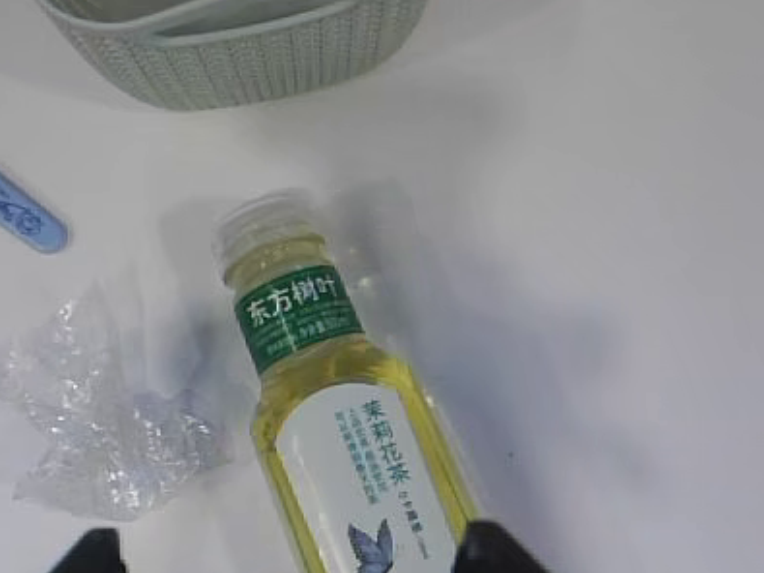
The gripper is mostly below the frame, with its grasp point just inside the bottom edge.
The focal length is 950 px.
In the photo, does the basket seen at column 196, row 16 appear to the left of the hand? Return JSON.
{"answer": true}
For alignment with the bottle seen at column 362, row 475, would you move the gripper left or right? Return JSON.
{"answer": "right"}
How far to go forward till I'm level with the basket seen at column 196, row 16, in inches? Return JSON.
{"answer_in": 8.7}
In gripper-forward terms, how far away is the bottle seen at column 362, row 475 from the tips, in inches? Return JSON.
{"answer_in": 6.1}
